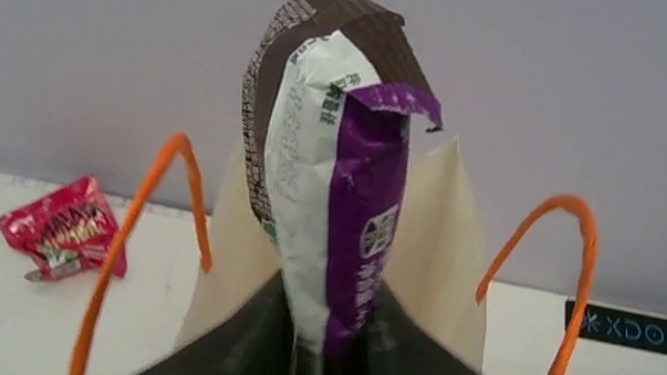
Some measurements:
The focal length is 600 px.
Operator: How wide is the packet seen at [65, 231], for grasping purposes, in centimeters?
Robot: That'd be about 7.7cm.
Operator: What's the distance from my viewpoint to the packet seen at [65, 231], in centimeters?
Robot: The packet seen at [65, 231] sits about 50.8cm away.
